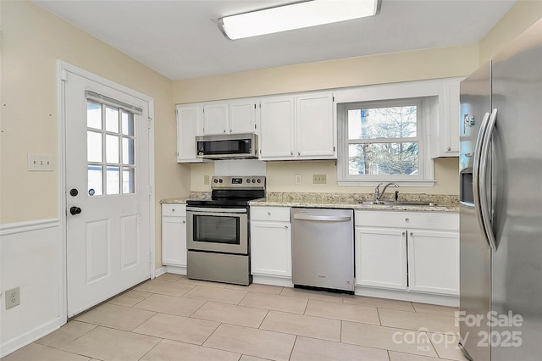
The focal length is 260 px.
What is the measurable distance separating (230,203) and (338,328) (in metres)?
1.54

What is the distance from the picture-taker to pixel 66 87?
6.72ft

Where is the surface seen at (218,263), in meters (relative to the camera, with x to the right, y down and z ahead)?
(-0.58, 0.92, 2.85)

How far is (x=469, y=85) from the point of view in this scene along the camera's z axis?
1.52 metres

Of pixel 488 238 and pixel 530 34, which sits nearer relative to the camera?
pixel 530 34

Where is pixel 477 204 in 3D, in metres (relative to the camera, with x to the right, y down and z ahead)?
(1.03, 0.12, 1.29)

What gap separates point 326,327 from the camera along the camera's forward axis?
6.41 ft

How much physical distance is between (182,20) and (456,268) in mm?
3068

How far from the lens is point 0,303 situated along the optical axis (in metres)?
1.61

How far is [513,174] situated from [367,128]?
2.02 m

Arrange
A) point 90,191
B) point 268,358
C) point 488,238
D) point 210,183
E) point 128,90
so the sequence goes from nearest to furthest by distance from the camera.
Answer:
point 488,238
point 268,358
point 90,191
point 128,90
point 210,183

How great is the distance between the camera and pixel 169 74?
3.18m

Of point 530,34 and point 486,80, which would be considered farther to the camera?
point 486,80

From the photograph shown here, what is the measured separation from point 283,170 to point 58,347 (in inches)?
99.3

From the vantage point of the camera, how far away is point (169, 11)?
1.97 m

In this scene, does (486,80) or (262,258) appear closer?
(486,80)

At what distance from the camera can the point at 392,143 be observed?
2.96 meters

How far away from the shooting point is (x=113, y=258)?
8.09ft

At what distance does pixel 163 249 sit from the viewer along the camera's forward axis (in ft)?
10.2

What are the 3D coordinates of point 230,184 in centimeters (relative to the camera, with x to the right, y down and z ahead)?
(-53, 5, 343)

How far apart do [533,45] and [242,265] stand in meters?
2.63

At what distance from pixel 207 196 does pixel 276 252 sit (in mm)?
1369

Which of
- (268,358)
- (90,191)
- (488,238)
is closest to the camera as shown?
(488,238)
